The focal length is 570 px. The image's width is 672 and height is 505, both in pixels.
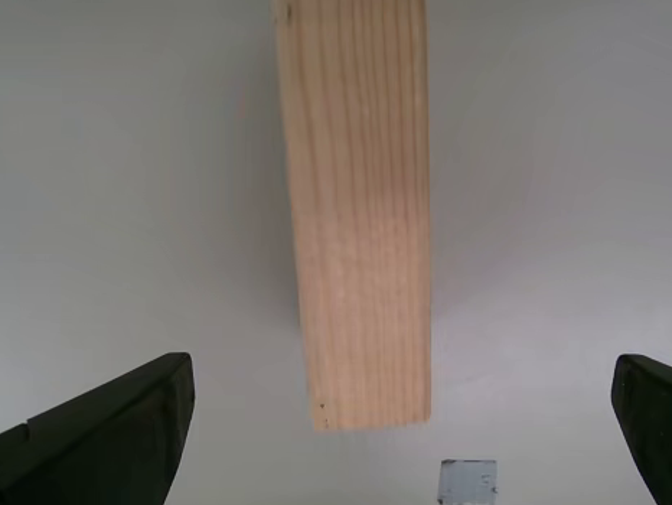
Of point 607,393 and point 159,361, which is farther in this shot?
point 607,393

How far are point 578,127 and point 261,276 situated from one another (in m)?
0.126

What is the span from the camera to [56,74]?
199mm

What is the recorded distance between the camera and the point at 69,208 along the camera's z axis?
21.0 cm

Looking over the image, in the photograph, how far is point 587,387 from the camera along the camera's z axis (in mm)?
225

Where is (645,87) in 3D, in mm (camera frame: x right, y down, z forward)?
(106, -57, 195)

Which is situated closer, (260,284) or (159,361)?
(159,361)

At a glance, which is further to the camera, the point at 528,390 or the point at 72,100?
the point at 528,390

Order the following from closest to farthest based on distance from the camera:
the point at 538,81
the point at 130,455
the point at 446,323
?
the point at 130,455 → the point at 538,81 → the point at 446,323

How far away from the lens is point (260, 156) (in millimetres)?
204

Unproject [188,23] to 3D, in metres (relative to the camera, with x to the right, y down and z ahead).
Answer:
(-0.049, -0.076, 0.194)

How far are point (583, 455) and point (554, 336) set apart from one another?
0.057m

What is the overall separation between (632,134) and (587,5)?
0.153ft

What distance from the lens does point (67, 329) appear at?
222 millimetres

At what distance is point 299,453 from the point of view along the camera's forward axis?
234 millimetres

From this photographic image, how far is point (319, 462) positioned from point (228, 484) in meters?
0.041

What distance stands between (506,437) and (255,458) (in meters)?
0.106

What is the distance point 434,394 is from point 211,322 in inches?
3.70

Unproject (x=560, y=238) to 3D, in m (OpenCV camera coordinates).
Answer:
(0.083, -0.005, 0.210)

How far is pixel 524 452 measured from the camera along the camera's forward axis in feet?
0.764

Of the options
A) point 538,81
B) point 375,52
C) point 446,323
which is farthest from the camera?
point 446,323

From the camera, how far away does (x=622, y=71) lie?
194 millimetres

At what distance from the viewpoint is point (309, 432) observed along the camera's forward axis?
232mm
